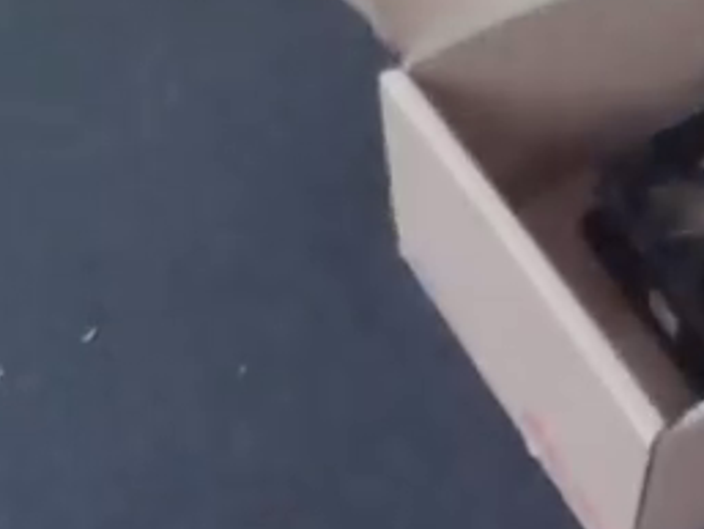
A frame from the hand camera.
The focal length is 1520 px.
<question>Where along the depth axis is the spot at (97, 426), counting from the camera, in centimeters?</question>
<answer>about 45.6 cm</answer>
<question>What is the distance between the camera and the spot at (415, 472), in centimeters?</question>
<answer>about 43.9 cm</answer>
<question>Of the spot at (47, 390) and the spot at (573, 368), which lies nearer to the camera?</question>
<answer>the spot at (573, 368)</answer>
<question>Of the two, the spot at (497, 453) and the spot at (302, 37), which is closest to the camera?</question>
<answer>the spot at (497, 453)</answer>
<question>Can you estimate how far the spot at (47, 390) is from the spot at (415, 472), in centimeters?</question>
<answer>about 11.9 cm</answer>
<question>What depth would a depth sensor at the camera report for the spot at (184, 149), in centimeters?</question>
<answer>about 51.2 cm</answer>
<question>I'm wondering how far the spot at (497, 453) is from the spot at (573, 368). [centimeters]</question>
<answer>about 7.6 cm</answer>
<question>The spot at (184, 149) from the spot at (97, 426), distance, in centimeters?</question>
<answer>about 10.6 cm</answer>
